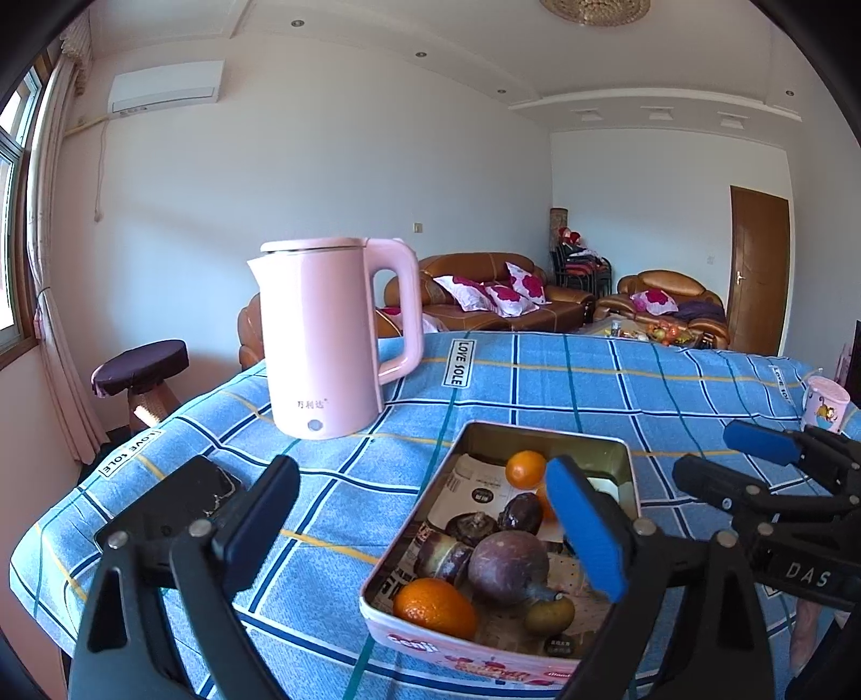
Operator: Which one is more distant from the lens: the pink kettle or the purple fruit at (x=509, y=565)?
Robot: pink kettle
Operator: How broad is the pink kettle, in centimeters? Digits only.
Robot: 17.9
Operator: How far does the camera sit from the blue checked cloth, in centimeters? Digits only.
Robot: 35.2
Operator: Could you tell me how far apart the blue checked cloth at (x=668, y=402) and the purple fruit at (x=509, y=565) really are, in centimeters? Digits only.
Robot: 35.7
